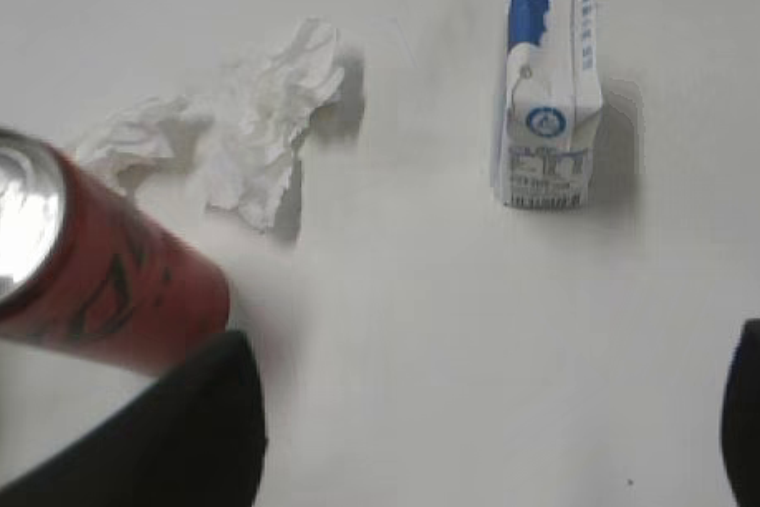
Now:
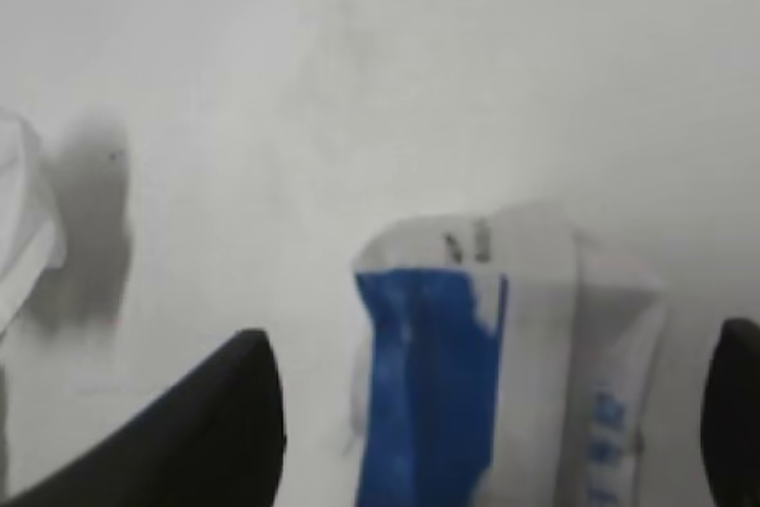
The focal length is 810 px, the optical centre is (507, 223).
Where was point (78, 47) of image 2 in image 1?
[344, 24]
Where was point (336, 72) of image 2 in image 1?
[459, 30]
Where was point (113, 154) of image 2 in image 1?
[358, 66]
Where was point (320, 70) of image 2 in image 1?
[452, 30]
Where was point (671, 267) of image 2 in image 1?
[622, 109]
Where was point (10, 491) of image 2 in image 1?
[303, 216]
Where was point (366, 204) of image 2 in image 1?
[474, 85]
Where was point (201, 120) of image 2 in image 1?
[398, 51]
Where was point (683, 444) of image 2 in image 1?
[636, 190]
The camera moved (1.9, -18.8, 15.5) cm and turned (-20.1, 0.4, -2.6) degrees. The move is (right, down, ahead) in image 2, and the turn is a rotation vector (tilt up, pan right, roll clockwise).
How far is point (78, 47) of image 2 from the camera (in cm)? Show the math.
Same point in image 1: (344, 24)
Lens distortion: small
Without the rotation = (344, 24) rotated by (20.1, -0.4, 2.6) degrees = (327, -331)
Shift in y = -331 - 47 = -378 px
Pixels from centre = -331 - 223 = -554 px
Depth = (focal length * move down - pixels from centre * move ahead) / shift = (810 * (-18.8) - (-554) * 15.5) / (-378) = (-15228 - (-8587)) / (-378) = -6641 / (-378) = 17.6 cm
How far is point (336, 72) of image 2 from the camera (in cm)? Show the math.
Same point in image 1: (459, 30)
Lens distortion: small
Without the rotation = (459, 30) rotated by (20.1, -0.4, 2.6) degrees = (462, -316)
Shift in y = -316 - 72 = -388 px
Pixels from centre = -316 - 223 = -539 px
Depth = (focal length * move down - pixels from centre * move ahead) / shift = (810 * (-18.8) - (-539) * 15.5) / (-388) = (-15228 - (-8354.5)) / (-388) = -6873.5 / (-388) = 17.7 cm
